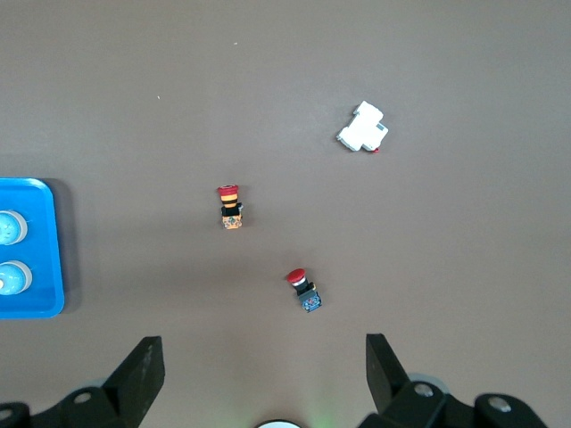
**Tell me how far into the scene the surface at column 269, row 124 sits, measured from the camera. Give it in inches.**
24.8 in

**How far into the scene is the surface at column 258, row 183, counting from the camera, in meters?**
0.645 m

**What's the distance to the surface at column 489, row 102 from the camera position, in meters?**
0.629 m

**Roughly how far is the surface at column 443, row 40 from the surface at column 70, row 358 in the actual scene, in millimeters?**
942 mm

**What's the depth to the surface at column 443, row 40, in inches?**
24.0 in

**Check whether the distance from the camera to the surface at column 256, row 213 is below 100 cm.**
yes

